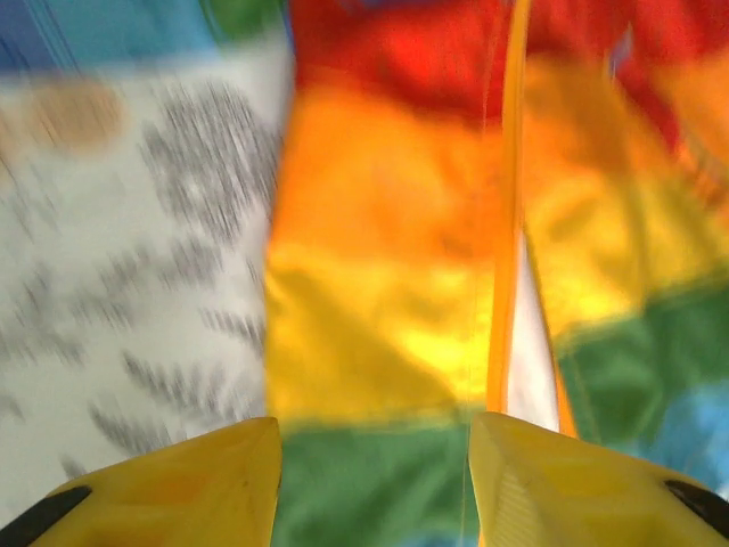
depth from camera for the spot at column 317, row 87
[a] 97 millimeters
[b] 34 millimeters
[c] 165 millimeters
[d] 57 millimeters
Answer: c
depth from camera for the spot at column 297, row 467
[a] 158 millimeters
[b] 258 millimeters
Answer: a
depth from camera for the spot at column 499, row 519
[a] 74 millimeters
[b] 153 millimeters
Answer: a
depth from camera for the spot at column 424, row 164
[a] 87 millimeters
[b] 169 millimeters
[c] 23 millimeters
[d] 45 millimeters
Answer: b
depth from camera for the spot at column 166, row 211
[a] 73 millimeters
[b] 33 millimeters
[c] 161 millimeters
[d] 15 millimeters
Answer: c
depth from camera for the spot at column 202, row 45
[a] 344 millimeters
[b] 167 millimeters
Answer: b
